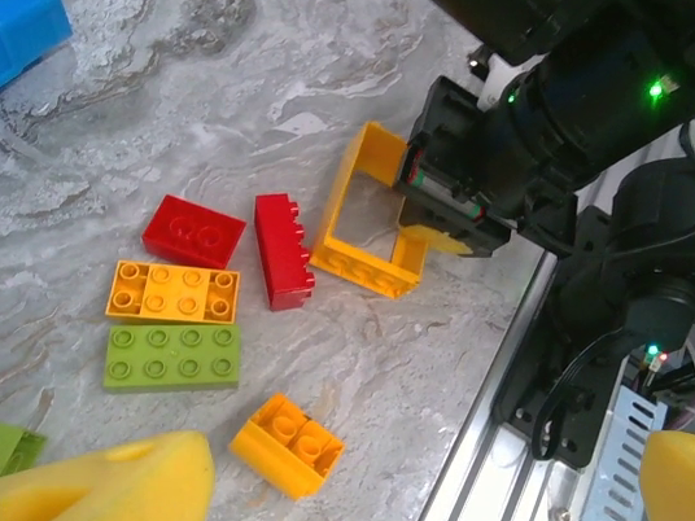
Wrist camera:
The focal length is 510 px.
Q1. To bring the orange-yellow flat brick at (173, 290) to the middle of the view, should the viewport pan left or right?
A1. left

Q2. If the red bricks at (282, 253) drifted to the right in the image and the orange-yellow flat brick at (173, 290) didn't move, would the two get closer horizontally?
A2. no

